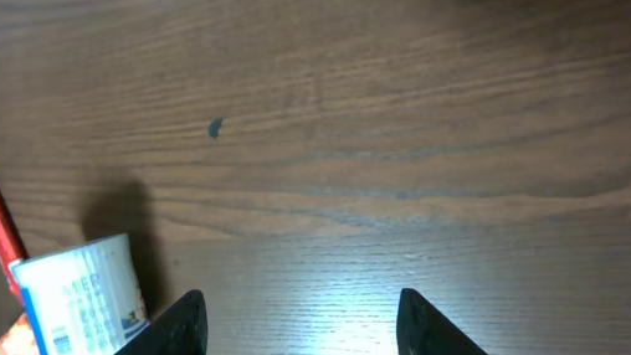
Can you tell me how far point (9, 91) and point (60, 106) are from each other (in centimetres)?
6.5

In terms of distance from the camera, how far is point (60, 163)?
346 mm

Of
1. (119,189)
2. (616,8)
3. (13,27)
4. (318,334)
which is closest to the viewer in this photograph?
(616,8)

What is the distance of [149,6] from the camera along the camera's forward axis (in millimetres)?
308

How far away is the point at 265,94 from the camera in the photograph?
284 mm

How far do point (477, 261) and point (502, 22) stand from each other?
5.61 inches

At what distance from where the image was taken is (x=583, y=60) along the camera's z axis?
0.750 feet

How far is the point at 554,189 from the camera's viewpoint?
0.776ft

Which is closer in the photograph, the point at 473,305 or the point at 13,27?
the point at 473,305

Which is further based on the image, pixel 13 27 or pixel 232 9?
pixel 13 27

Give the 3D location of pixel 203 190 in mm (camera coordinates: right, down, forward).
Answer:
(-86, 10, 304)

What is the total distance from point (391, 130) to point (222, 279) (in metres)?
0.167

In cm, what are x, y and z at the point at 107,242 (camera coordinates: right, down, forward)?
(-15.0, 4.7, 28.2)

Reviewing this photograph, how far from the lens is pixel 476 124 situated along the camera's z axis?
247 millimetres

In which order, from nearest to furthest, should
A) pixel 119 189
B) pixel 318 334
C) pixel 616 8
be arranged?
pixel 616 8 < pixel 318 334 < pixel 119 189

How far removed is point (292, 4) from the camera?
0.900 feet

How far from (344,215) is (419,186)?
2.05 inches

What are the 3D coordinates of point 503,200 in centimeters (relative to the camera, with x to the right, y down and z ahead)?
(11.2, 1.4, 24.5)

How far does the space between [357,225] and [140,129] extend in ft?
0.617

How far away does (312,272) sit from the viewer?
0.929ft

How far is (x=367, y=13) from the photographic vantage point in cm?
26.1

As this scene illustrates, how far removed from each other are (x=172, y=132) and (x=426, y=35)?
0.644 ft
